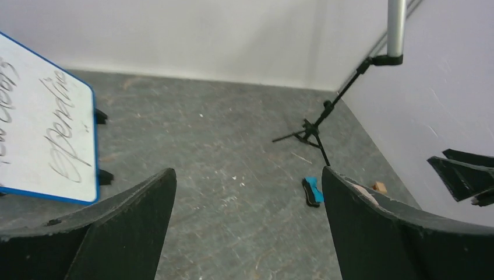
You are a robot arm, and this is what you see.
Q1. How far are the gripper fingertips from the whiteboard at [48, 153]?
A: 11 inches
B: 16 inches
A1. B

